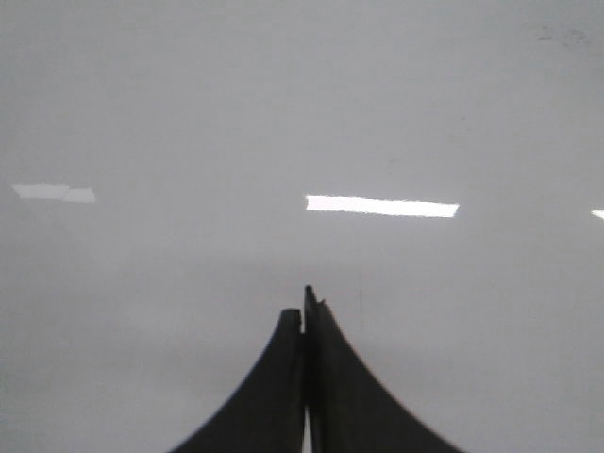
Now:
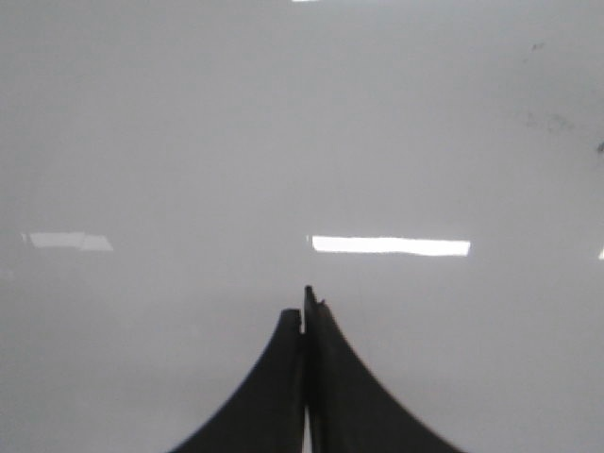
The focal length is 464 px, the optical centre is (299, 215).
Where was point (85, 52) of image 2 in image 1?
out of view
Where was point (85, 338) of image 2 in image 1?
[54, 259]
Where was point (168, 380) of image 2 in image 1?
[144, 304]
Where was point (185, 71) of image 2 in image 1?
out of view
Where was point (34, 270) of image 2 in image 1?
out of view
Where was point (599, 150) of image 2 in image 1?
out of view
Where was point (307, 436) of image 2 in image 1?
on the gripper
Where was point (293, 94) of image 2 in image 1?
out of view
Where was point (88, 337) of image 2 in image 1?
[57, 258]
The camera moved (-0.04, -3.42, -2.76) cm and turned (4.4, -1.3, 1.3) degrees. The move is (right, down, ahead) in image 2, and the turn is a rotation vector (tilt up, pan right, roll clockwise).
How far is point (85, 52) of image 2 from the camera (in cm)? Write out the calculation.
Same point in image 1: out of view, so can't triangulate
Depth by eye ≈ 38.1 cm
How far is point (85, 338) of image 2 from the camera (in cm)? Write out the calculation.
Same point in image 1: (54, 259)
Lens distortion: small
With the camera's turn undone = (54, 259) rotated by (-4.4, 1.3, -1.3) degrees = (66, 300)
Shift in y = 300 − 338 = -38 px
Pixels from centre = 300 − 215 = 85 px
Depth = (focal length × move down − pixels from centre × move ahead) / shift = (464 × (-3.42) − 85 × (-2.76)) / (-38) = (-1586.88 − (-234.6)) / (-38) = -1352.28 / (-38) = 35.6 cm
